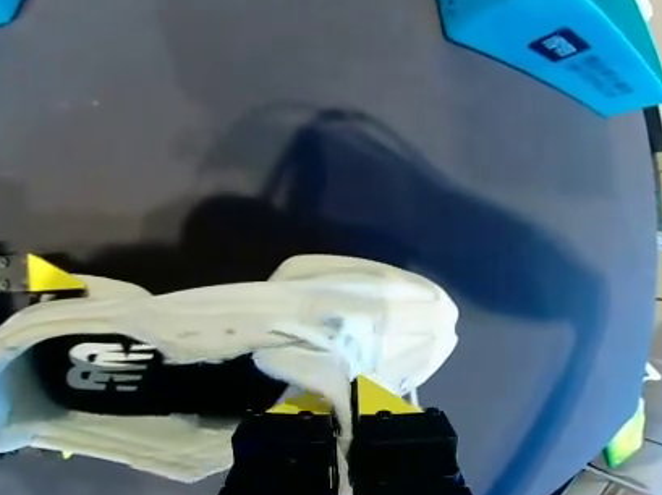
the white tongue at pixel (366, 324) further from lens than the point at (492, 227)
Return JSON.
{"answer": false}

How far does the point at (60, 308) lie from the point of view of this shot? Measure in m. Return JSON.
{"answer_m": 0.119}

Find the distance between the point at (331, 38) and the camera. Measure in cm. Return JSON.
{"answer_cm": 23.7}

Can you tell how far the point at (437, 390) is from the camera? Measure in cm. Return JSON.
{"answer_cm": 27.4}

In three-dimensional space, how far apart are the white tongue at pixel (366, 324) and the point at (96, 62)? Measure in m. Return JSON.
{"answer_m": 0.256}

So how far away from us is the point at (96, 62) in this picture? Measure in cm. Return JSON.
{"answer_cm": 17.5}

